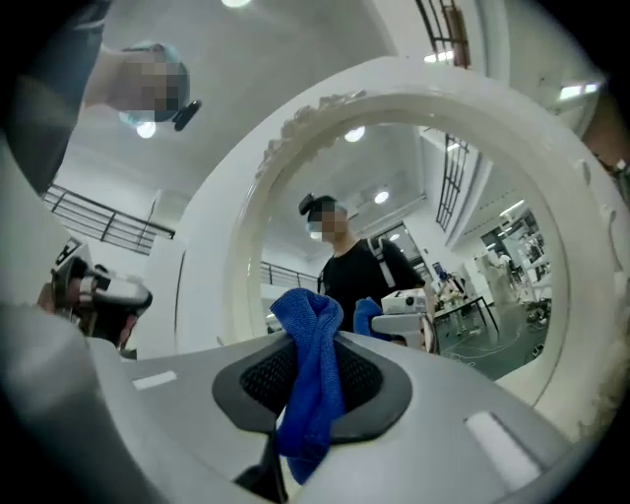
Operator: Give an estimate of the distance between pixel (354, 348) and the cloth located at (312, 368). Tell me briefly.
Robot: roughly 3.0 centimeters
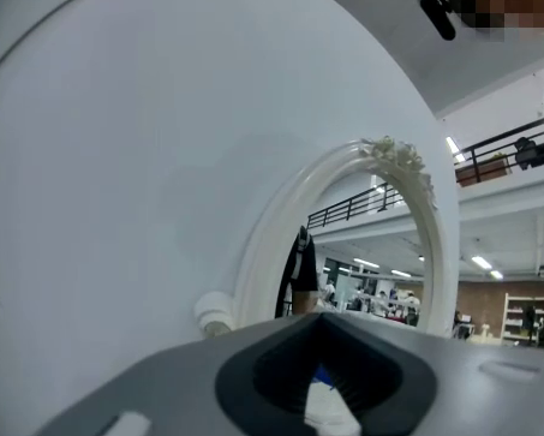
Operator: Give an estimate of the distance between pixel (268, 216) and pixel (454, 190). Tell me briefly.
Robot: roughly 85.5 centimeters
